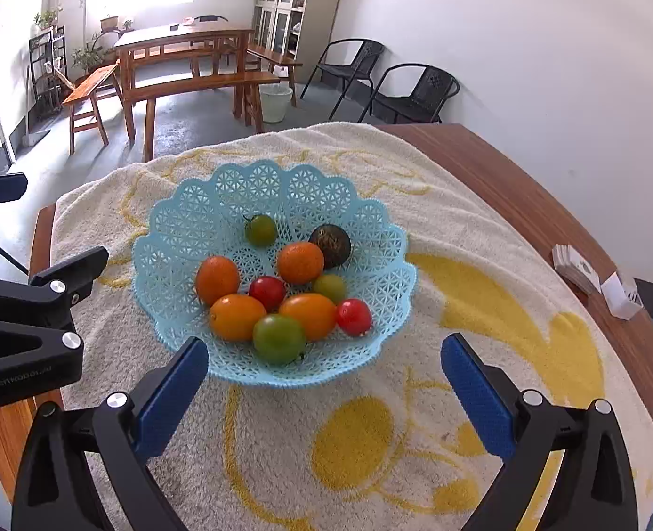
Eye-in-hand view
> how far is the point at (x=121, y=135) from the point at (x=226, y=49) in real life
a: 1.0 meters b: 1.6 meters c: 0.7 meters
a: 1.0 meters
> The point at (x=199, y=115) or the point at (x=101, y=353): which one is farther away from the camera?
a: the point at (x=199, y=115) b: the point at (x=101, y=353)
a: the point at (x=199, y=115)
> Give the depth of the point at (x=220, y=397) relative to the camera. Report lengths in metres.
0.2 meters
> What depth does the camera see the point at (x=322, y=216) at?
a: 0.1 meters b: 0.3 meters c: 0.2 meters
b: 0.3 meters
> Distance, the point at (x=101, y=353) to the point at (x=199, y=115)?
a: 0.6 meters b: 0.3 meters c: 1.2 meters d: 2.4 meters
d: 2.4 meters
